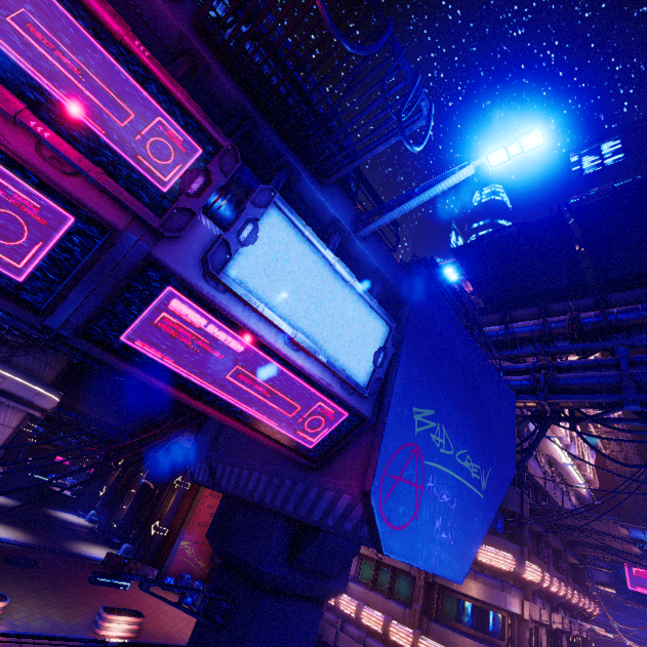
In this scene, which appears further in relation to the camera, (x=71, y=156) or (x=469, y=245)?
(x=469, y=245)

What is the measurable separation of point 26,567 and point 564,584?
3323cm

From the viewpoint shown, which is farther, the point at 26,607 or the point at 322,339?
the point at 26,607

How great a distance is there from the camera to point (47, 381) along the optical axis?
20168mm

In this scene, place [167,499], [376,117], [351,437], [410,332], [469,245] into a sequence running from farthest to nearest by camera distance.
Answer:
[167,499], [469,245], [410,332], [351,437], [376,117]

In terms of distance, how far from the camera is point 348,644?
18.5 metres

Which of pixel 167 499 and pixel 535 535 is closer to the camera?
pixel 535 535

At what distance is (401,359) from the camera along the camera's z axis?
6889mm

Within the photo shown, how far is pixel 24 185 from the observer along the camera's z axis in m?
3.31

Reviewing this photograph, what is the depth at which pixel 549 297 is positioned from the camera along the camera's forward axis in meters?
14.5

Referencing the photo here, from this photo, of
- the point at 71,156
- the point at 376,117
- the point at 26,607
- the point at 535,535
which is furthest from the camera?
the point at 535,535

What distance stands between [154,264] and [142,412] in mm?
26063

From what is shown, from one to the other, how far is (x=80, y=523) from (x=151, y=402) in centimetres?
2245

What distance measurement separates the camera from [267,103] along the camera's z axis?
5427 millimetres

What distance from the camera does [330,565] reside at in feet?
26.5

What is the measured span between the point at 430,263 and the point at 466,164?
162 inches

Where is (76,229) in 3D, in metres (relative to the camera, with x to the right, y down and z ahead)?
(-2.73, -1.04, 3.61)

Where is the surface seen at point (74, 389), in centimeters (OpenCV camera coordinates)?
(-1970, 519, 2583)

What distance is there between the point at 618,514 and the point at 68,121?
277 feet

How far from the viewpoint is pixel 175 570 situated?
27.1 m

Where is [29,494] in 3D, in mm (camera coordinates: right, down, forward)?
(-36174, 21041, 40158)

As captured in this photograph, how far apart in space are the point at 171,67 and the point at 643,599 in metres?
46.5

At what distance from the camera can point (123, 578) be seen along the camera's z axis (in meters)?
6.28
